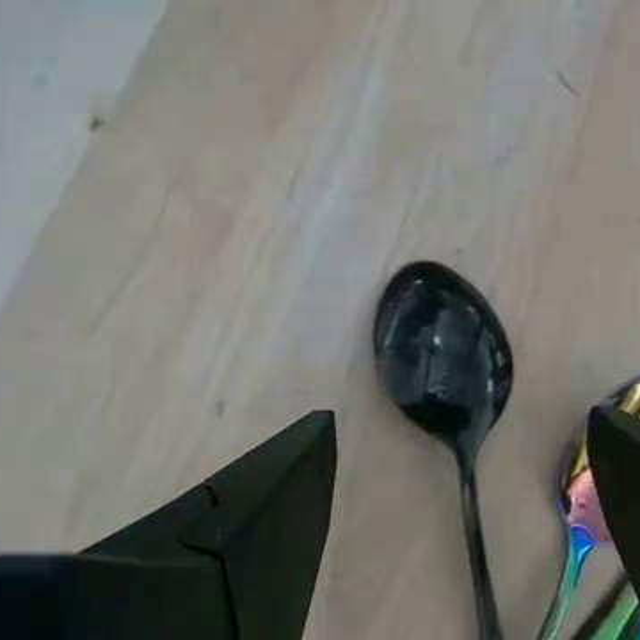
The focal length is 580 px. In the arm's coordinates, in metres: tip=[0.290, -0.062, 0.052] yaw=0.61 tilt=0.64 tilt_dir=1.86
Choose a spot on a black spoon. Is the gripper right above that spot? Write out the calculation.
Black spoon: at (443, 356)
Going straight down, the gripper lands at: (392, 444)
Offset right in the picture: about 0.011 m
Offset up in the picture: about 0.023 m
Picture right, in the arm's axes = (cos(yaw), sin(yaw)) = (cos(0.61), sin(0.61)) = (0.820, 0.573)
Picture up, in the arm's axes = (-sin(yaw), cos(yaw)) = (-0.573, 0.820)
Move = offset right * picture right + offset up * picture up = 0.011 * (0.820, 0.573) + 0.023 * (-0.573, 0.820) = (-0.004, 0.025) m
New position = tip + move = (0.290, -0.062) + (-0.004, 0.025) = (0.286, -0.037) m
Length of the move = sqrt((-0.004)^2 + 0.025^2) = 0.025 m
Lined up (within 0.02 m)? 0.025 >= 0.02, so no
